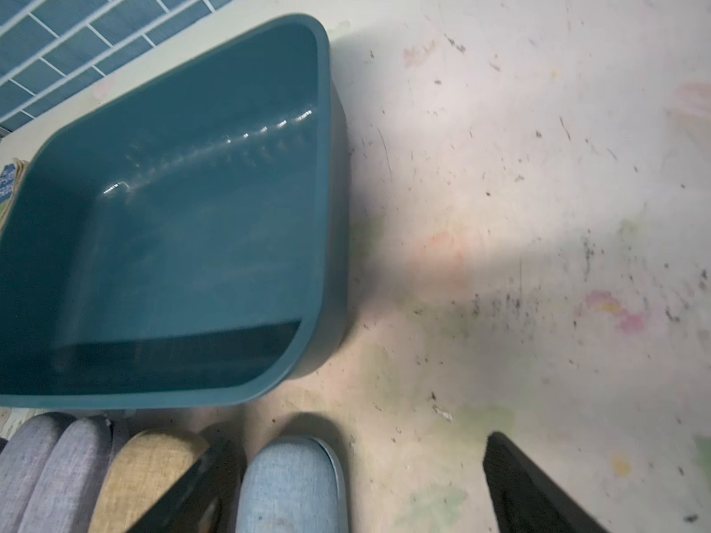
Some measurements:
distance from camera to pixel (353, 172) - 24.7 cm.
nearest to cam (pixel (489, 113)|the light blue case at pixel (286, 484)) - The light blue case at pixel (286, 484).
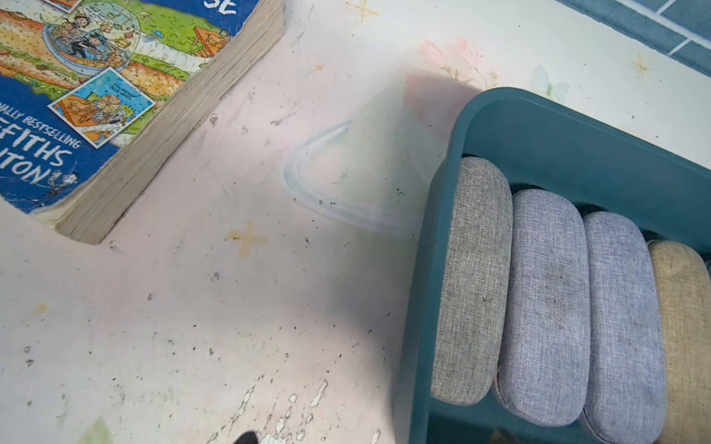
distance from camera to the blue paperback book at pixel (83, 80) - 19.4 cm.
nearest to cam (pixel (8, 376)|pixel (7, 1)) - Pixel (8, 376).
